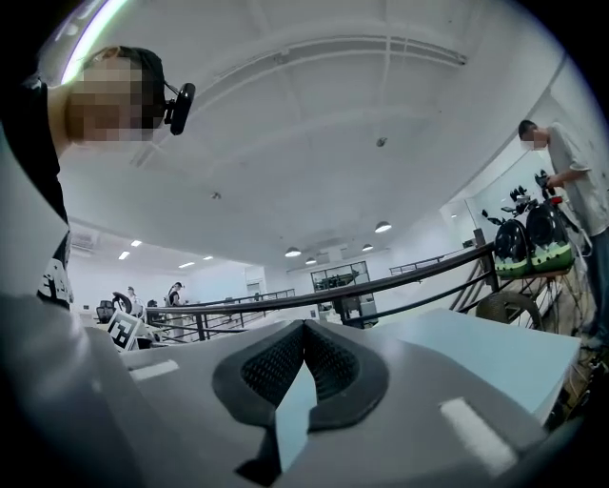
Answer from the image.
In this picture, how far from the camera is point <320, 196> in m?
Maybe 4.00 m.
In this picture, how far from the camera is point <253, 187> in m?
Maybe 3.27 m.
In this picture, how far from the camera is point <183, 234> in m?
Maybe 2.77 m.
In this picture, how far from the camera is point <318, 193> in m?
Maybe 3.89 m.
In this picture, how far from the camera is point <384, 133> in m?
Maybe 2.24 m.
